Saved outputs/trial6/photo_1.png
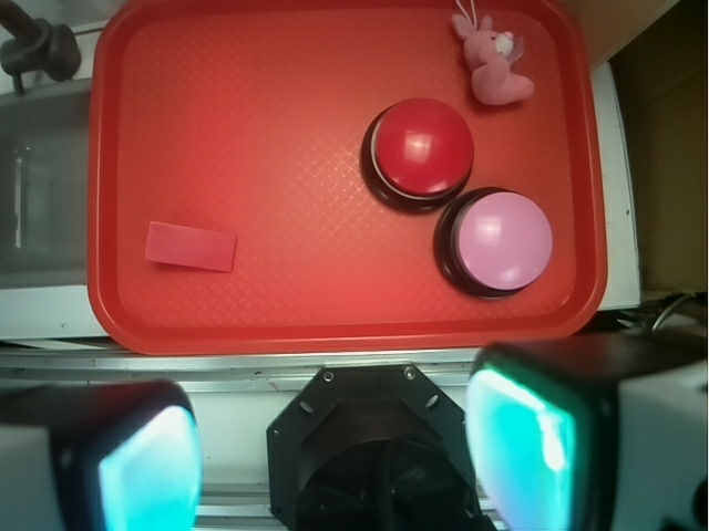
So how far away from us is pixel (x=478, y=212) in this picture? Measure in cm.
26.3 centimeters

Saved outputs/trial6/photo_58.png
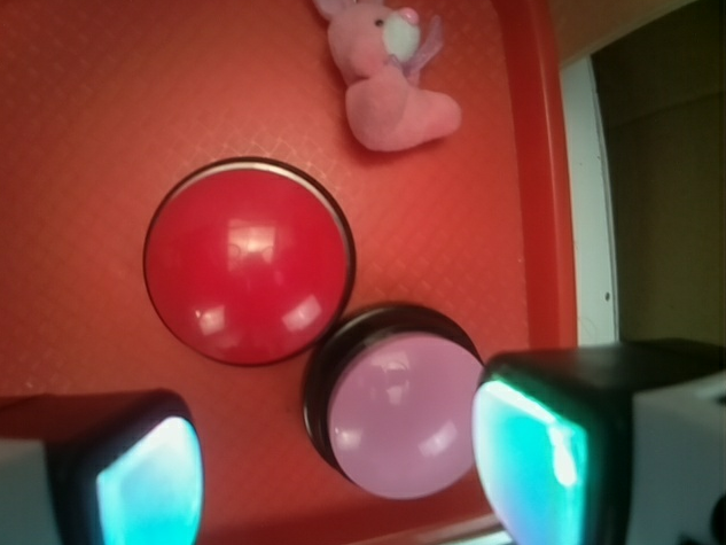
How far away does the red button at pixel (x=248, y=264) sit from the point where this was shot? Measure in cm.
13.3 centimeters

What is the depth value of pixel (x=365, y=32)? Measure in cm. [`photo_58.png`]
13.9 centimeters

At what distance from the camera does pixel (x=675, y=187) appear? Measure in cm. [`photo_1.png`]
27.5 centimeters

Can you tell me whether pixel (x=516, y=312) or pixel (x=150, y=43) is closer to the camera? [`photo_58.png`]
pixel (x=150, y=43)

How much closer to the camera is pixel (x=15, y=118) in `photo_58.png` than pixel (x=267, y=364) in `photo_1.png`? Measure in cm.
14.7 centimeters

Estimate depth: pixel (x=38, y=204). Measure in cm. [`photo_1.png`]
29.1 centimeters

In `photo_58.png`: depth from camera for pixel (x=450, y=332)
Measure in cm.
16.3 centimeters

